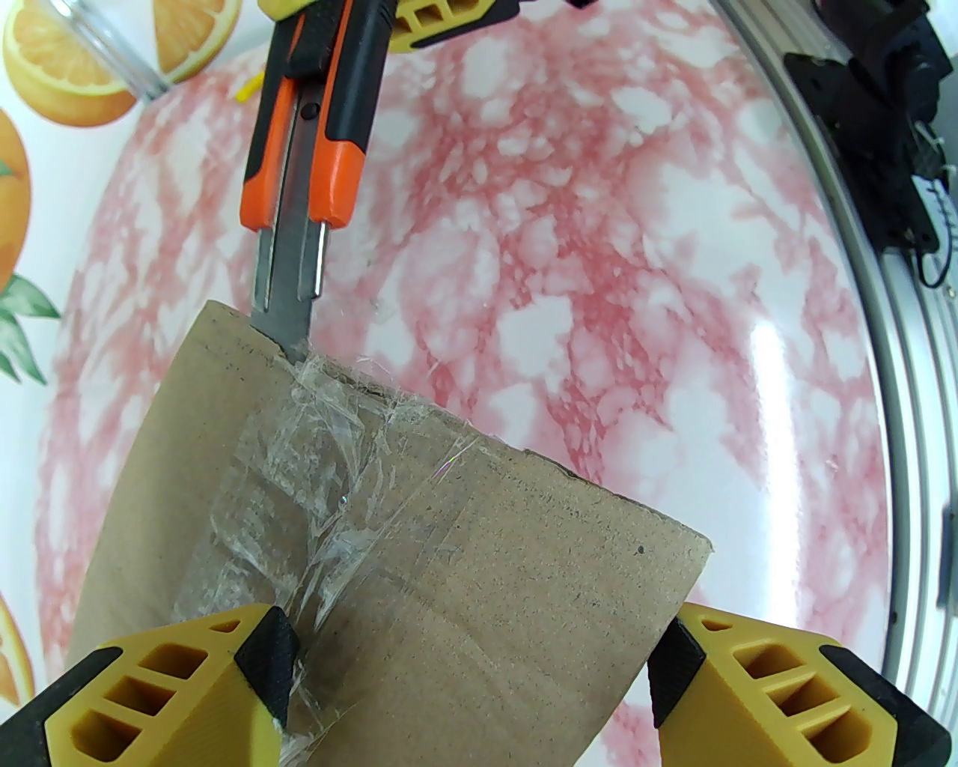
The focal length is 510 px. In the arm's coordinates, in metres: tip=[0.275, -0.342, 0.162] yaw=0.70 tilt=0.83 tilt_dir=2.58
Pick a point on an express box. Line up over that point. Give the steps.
Express box: at (463, 570)
Going straight down, the gripper lands at: (440, 619)
Gap right in the image ≈ 0.006 m
Gap up in the image ≈ 0.010 m
Image right, in the arm's axes = (cos(yaw), sin(yaw)) = (cos(0.70), sin(0.70)) = (0.765, 0.644)
Image up, in the arm's axes = (-sin(yaw), cos(yaw)) = (-0.644, 0.765)
Move = gap right * image right + gap up * image up = 0.006 * (0.765, 0.644) + 0.010 * (-0.644, 0.765) = (-0.002, 0.012) m
Goal = tip + move = (0.275, -0.342) + (-0.002, 0.012) = (0.273, -0.330) m
Length of the move = sqrt((-0.002)^2 + 0.012^2) = 0.012 m
Lined up before the move (within 0.02 m)? 0.012 < 0.02, so yes
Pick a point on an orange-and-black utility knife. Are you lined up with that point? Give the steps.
Orange-and-black utility knife: at (307, 134)
Going straight down, the gripper lands at: (440, 619)
Gap right in the image ≈ -0.030 m
Gap up in the image ≈ 0.112 m
Image right, in the arm's axes = (cos(yaw), sin(yaw)) = (cos(0.70), sin(0.70)) = (0.765, 0.644)
Image up, in the arm's axes = (-sin(yaw), cos(yaw)) = (-0.644, 0.765)
Move = gap right * image right + gap up * image up = -0.030 * (0.765, 0.644) + 0.112 * (-0.644, 0.765) = (-0.095, 0.066) m
Goal = tip + move = (0.275, -0.342) + (-0.095, 0.066) = (0.180, -0.276) m
Length of the move = sqrt((-0.095)^2 + 0.066^2) = 0.116 m
Lined up (within 0.02 m)? 0.116 >= 0.02, so no
